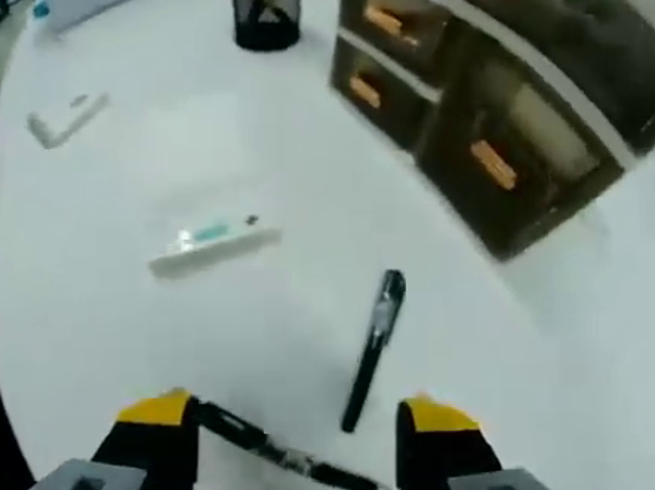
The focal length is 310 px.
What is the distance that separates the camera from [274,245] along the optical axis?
0.689 ft

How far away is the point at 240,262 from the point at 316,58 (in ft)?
0.819

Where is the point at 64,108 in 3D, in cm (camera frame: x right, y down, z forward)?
(-28.7, -15.7, 23.3)

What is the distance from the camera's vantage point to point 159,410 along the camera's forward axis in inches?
3.30

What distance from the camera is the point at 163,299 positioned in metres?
0.185

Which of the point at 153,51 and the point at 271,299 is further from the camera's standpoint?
the point at 153,51

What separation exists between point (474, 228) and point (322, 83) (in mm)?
200

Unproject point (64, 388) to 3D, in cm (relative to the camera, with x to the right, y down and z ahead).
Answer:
(-18.4, 10.2, 14.6)

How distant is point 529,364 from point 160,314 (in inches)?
10.68

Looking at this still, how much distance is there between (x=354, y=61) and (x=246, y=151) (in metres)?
0.117

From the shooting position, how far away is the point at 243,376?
17.3 cm

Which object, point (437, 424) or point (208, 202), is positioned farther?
point (208, 202)

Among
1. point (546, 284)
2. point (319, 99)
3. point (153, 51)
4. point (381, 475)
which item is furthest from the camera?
point (153, 51)

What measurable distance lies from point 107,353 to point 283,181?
0.586 ft

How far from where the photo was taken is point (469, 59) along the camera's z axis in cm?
14.8

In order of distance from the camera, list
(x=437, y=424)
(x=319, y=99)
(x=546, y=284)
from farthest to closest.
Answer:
(x=319, y=99), (x=546, y=284), (x=437, y=424)

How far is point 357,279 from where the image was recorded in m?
0.207

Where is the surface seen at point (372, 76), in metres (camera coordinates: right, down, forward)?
(0.038, -0.134, 0.222)

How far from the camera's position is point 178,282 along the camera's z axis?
19.1 centimetres

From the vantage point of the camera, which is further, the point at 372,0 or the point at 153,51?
the point at 153,51

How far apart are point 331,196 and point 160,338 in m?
0.155

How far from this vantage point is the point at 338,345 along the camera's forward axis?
0.615 feet

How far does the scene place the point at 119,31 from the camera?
0.331 metres
